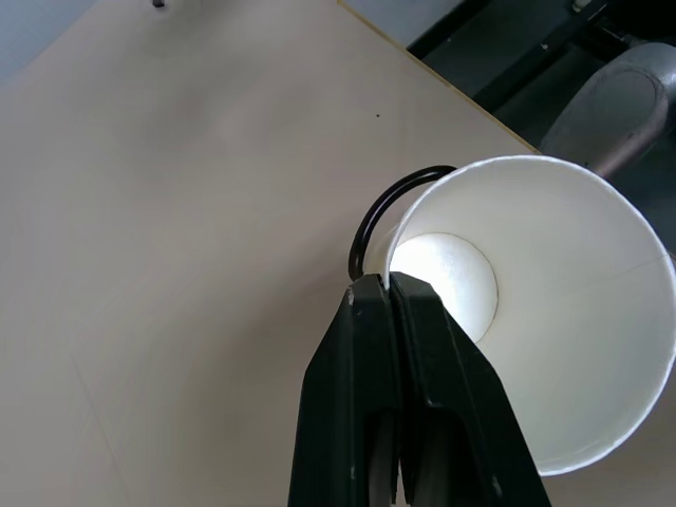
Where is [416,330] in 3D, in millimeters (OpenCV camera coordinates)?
(13, 12, 69)

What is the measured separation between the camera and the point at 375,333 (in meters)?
0.069

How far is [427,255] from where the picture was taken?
0.549 ft

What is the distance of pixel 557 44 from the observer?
0.907m

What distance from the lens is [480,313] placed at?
0.170 meters

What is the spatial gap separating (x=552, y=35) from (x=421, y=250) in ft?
3.265

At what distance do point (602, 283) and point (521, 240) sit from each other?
0.030 meters

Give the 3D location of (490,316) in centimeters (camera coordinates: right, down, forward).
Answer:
(6.3, 2.5, 17.1)

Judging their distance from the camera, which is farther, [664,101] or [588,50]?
[588,50]

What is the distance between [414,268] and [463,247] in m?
0.022

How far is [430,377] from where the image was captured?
61 mm

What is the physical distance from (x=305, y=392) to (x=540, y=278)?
0.385 feet

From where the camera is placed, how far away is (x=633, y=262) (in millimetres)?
116

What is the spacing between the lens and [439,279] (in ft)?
0.551

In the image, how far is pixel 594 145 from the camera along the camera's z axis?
1.353 feet

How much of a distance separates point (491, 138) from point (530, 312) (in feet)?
0.655

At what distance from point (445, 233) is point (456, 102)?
0.201 metres

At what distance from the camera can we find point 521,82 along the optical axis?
3.024 ft

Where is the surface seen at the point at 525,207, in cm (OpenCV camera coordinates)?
(6.0, -1.5, 13.2)
